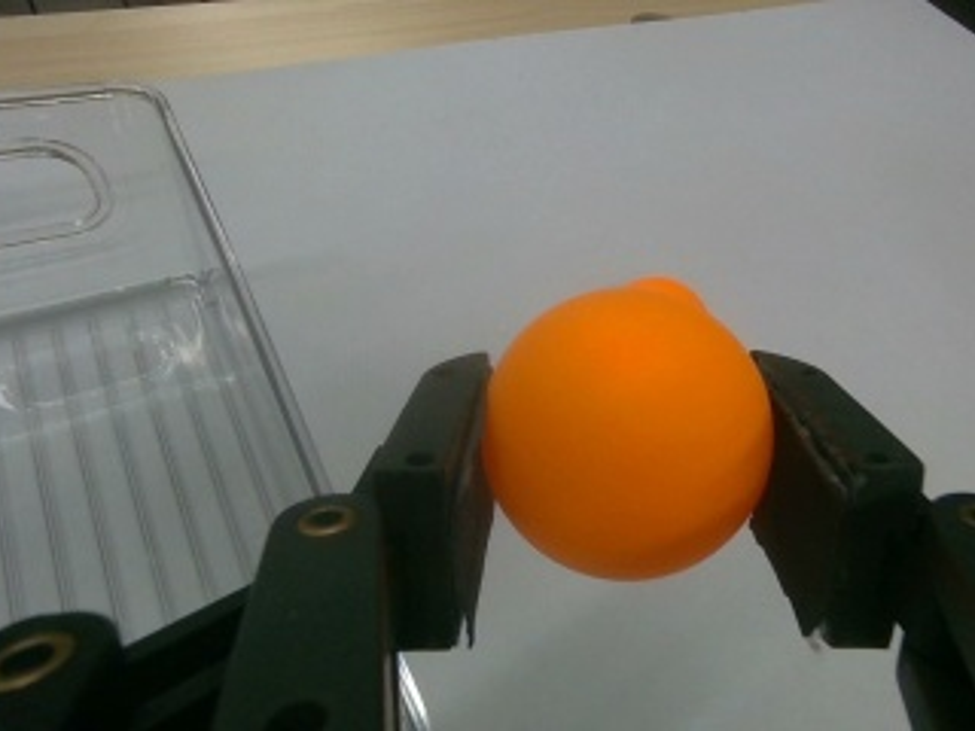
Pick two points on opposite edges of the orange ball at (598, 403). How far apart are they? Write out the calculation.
Real size ≈ 3.3 cm
Endpoints: (528, 327), (727, 541)
Apparent size = √((727 - 528)² + (541 - 327)²) = 292 px
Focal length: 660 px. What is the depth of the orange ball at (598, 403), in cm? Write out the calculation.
Depth = focal length · real size / apparent size = 660 · 3.3 / 292 = 7.5 cm
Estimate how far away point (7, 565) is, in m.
0.167
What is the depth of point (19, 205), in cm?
22.7
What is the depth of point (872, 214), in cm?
34.0
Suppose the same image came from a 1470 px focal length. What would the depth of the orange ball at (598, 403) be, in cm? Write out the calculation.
Depth = focal length · real size / apparent size = 1470 · 3.3 / 292 = 16.6 cm
